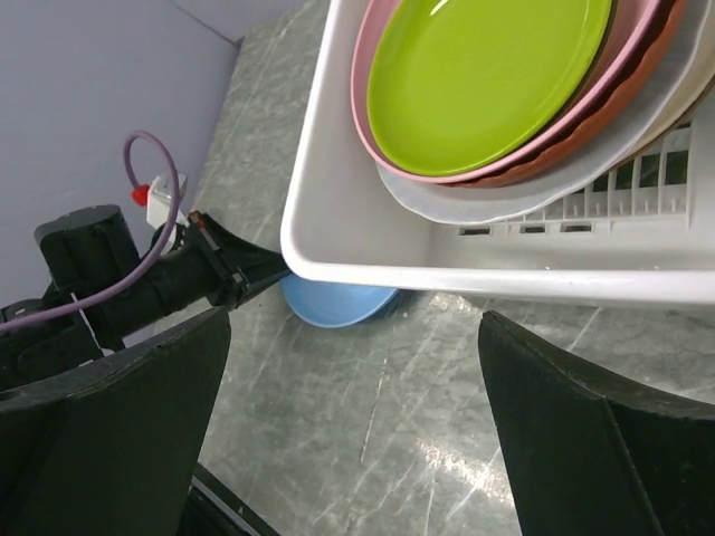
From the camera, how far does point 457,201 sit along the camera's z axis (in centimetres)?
26.0

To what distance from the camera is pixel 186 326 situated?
4.80 inches

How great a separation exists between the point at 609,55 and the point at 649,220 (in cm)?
13.5

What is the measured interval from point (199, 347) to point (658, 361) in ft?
0.948

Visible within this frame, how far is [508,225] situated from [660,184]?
4.12 inches

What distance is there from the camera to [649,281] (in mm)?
151

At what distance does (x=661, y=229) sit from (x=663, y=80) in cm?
11.6

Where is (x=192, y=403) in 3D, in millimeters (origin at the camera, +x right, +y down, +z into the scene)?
(-48, 38, 120)

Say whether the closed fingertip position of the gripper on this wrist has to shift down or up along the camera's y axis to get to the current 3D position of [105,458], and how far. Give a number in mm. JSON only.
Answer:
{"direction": "down", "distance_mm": 17}

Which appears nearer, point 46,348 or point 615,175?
point 615,175

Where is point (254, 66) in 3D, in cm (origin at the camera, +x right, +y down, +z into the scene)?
(-19.5, -34.7, 75.9)

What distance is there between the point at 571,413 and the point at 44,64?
2.697 feet

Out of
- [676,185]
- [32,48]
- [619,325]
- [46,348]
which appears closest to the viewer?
[676,185]

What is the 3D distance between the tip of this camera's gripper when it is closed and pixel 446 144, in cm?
14.5

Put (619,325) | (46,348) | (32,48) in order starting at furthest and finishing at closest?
(32,48)
(46,348)
(619,325)

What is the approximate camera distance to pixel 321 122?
1.018 feet

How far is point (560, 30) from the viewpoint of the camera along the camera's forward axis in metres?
0.212

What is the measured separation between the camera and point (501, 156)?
0.219 meters

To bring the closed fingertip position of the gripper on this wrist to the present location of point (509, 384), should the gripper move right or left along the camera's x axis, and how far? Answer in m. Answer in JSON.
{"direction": "right", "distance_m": 0.043}

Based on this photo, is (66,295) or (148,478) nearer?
(148,478)

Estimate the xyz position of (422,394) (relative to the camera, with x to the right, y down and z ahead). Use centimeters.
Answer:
(5.0, 11.4, 38.9)

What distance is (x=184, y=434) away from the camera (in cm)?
11.4

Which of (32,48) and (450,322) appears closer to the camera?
(450,322)

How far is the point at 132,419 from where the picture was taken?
90 mm

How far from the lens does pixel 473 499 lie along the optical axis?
0.338 metres

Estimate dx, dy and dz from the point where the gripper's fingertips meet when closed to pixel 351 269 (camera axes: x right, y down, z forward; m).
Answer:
(-0.003, -0.016, 0.095)

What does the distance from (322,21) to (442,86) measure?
47.0 cm
